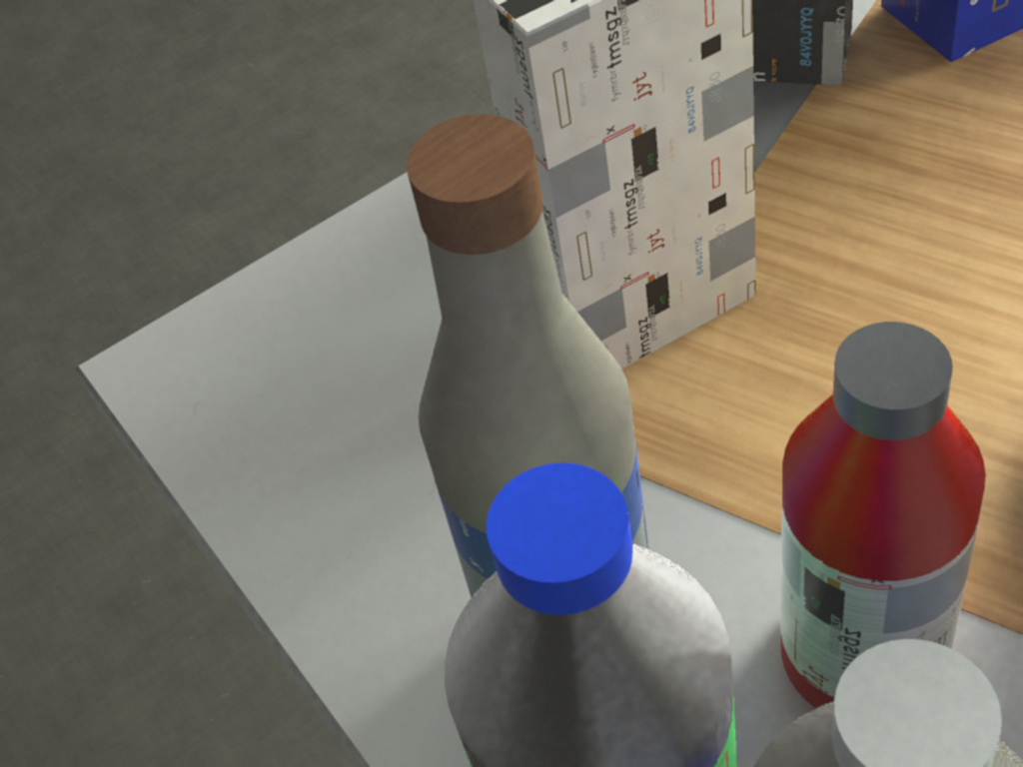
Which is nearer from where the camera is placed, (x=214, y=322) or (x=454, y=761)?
(x=454, y=761)

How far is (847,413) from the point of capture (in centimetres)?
37.8

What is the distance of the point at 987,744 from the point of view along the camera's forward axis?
0.260 metres

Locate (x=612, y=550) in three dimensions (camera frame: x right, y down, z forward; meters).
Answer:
(0.021, 0.034, 0.294)

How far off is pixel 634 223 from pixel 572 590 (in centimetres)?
25.8

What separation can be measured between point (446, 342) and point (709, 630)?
0.327 ft

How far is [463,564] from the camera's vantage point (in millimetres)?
441

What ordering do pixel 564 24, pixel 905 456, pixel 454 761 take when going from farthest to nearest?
pixel 454 761 → pixel 564 24 → pixel 905 456

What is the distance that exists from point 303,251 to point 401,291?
0.057m

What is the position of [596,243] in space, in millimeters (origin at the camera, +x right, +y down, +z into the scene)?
(31, -51, 525)

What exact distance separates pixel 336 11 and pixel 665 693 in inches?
66.90

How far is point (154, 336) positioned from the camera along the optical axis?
2.083 feet

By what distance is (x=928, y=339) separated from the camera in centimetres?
37.8

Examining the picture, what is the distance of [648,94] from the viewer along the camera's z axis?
1.605 ft

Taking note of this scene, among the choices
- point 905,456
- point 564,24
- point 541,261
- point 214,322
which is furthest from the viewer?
point 214,322

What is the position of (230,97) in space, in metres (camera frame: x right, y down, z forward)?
(-0.357, -0.363, 1.817)

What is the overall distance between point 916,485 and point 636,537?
0.088 metres

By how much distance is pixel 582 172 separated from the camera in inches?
19.58

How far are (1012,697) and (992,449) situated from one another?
0.332 ft

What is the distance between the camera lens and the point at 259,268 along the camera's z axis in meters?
0.653

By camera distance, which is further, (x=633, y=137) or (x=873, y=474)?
(x=633, y=137)

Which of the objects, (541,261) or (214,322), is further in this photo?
(214,322)

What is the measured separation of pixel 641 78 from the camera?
483 mm
